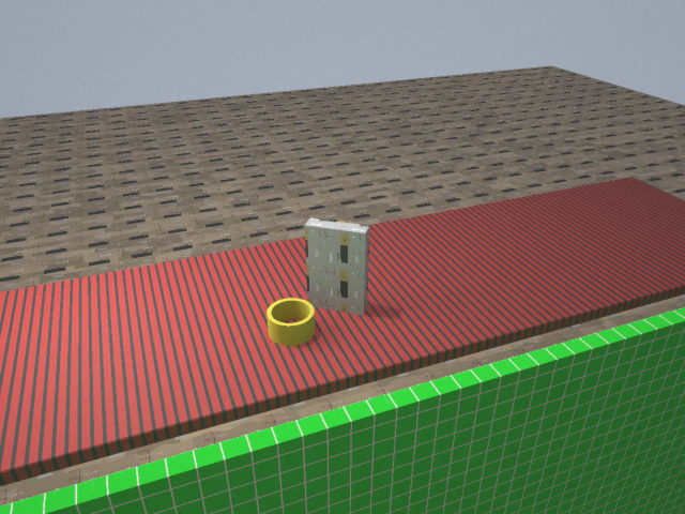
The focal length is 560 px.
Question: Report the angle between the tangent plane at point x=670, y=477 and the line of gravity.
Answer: About 0 degrees.

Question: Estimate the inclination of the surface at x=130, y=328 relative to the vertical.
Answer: About 90 degrees.

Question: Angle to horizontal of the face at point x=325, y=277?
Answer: About 90 degrees.

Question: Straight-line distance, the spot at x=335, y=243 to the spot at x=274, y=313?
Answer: About 18cm.

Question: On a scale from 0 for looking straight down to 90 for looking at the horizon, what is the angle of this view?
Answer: About 60 degrees.

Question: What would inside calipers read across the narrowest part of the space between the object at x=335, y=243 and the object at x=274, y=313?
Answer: About 4cm.

